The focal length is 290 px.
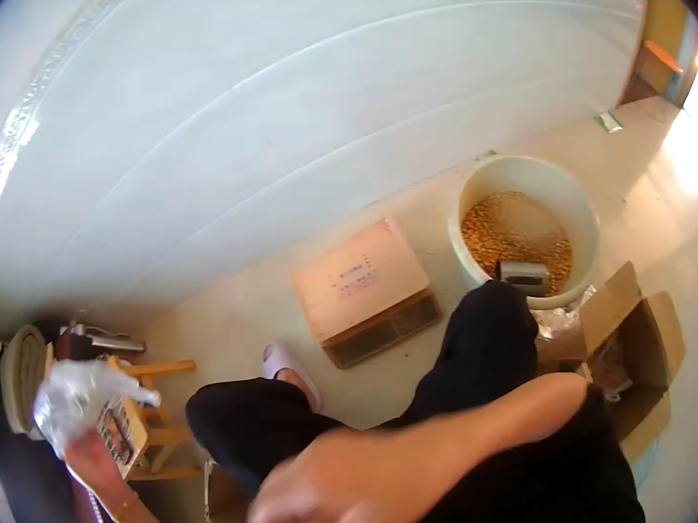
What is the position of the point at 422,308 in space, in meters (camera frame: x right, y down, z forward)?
(0.191, 0.122, 0.724)

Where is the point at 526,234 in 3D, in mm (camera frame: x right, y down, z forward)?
(434, -69, 601)

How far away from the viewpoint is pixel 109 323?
3.167ft

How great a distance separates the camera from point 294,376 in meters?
0.749

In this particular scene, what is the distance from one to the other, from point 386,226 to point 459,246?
0.946ft

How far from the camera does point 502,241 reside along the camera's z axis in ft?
2.068

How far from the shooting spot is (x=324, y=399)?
2.563 ft

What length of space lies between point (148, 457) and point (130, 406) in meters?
0.268

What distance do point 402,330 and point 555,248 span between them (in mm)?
452

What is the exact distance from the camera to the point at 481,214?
2.130 feet

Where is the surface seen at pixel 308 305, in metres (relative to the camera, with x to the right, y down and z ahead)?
(-0.109, 0.118, 0.753)

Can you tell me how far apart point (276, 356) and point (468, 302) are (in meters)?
0.610

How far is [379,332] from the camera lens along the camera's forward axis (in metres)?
0.737

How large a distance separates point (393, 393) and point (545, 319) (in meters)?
0.492

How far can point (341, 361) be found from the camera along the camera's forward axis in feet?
2.495

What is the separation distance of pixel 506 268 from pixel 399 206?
50.0cm

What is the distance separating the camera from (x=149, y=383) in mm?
713

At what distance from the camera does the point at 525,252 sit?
60.2cm
